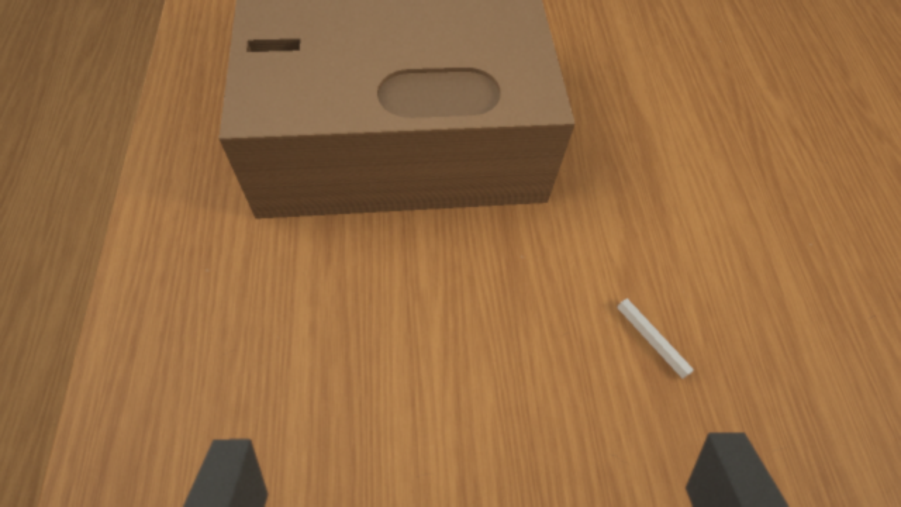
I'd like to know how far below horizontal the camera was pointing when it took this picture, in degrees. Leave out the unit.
61
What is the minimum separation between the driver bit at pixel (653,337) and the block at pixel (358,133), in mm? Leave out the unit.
77
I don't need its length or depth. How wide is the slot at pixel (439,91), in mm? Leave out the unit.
35
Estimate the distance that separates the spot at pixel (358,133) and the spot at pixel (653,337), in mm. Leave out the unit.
188
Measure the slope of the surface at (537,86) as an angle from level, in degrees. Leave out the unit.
0
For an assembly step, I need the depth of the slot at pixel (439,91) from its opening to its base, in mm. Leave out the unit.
3
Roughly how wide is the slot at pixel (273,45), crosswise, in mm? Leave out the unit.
10
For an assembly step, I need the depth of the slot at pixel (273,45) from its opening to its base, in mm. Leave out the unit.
8
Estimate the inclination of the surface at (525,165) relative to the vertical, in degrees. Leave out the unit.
0
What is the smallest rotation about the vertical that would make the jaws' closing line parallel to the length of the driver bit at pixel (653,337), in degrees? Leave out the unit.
55
